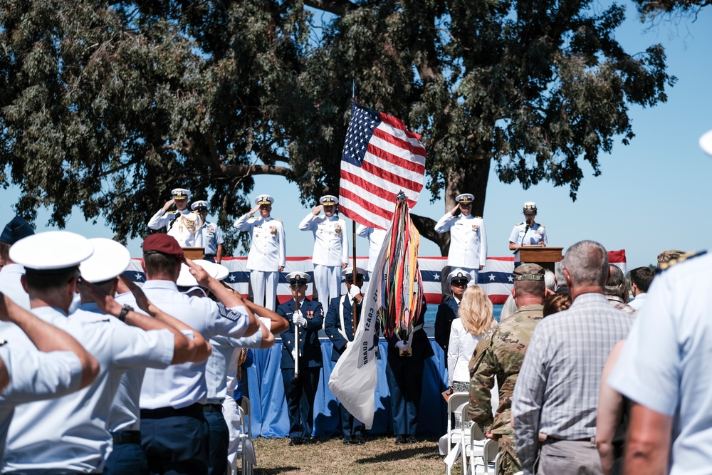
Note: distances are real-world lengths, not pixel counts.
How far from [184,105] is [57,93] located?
9.86 ft

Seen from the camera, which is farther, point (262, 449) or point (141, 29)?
point (141, 29)

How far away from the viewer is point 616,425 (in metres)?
2.72

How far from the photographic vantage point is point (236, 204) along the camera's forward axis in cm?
2088

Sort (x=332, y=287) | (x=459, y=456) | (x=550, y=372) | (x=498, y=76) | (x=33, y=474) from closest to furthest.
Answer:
(x=33, y=474) < (x=550, y=372) < (x=459, y=456) < (x=332, y=287) < (x=498, y=76)

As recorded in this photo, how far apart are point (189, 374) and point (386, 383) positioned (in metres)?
6.45

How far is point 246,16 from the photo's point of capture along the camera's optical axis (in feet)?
61.3

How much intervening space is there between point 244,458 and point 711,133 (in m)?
5.45

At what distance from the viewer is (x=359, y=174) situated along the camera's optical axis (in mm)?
8609

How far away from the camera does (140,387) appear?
3129 mm

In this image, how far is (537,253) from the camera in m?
9.79

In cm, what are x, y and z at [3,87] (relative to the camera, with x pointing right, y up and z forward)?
(-833, 354, 1916)

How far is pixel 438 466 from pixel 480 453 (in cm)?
191

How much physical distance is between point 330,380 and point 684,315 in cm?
618

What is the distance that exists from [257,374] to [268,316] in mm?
5841

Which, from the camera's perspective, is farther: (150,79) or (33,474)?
(150,79)

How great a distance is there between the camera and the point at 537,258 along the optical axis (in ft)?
32.1

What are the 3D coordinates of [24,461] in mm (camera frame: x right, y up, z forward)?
(-1020, -690, 2490)

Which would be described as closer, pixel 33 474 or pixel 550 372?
pixel 33 474

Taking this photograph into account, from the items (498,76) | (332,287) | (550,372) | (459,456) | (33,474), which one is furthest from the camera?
(498,76)

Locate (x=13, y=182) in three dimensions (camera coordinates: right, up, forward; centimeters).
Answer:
(-839, 134, 1984)

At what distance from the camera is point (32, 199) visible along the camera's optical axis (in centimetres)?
1928

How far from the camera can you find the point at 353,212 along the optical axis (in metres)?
8.61
